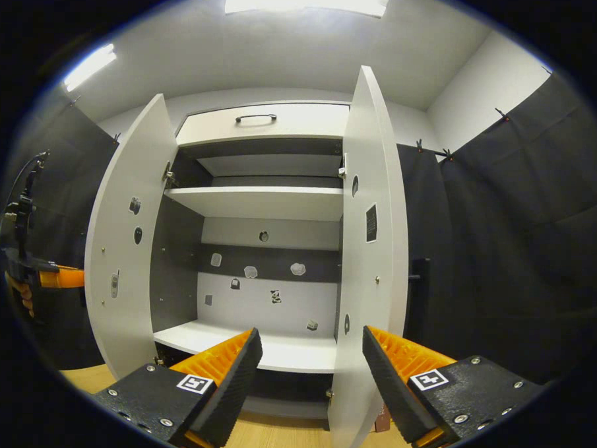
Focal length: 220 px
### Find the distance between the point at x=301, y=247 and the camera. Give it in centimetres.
approx. 79.3 centimetres

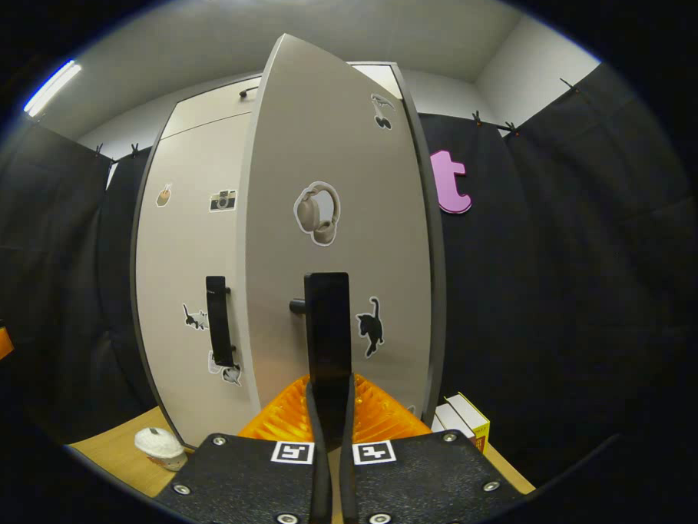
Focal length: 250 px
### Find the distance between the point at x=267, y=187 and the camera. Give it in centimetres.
approx. 15.8 centimetres

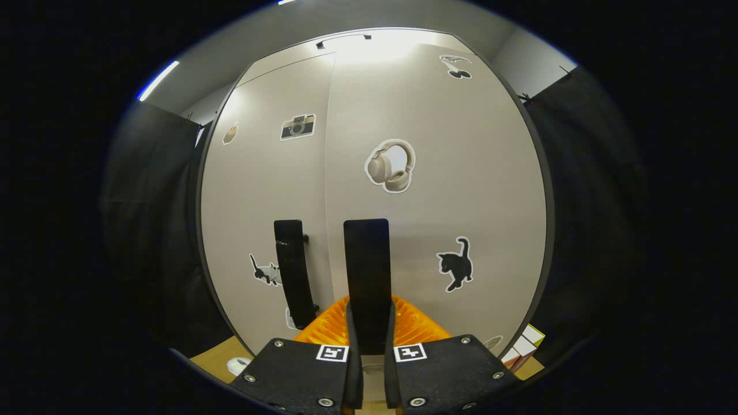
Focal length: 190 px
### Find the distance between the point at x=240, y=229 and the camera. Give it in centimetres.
approx. 19.3 centimetres

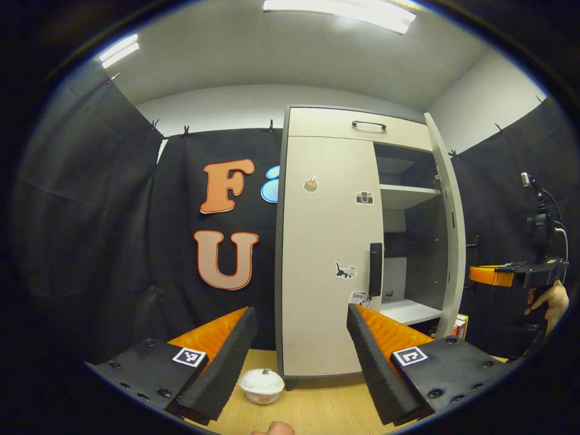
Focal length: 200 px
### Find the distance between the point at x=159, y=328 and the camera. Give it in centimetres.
approx. 64.7 centimetres

